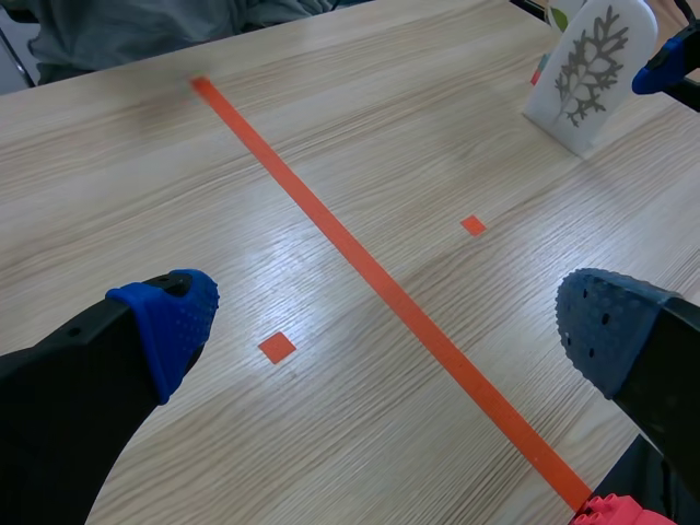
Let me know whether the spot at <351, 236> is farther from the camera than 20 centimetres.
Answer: Yes.
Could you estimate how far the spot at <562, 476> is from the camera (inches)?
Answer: 11.3 inches.
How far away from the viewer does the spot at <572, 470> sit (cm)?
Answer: 29.0 centimetres.
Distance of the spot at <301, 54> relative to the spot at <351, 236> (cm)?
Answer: 29.8 centimetres.
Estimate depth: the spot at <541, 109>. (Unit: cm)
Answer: 50.2 centimetres.
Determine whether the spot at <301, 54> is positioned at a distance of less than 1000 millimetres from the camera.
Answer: Yes.
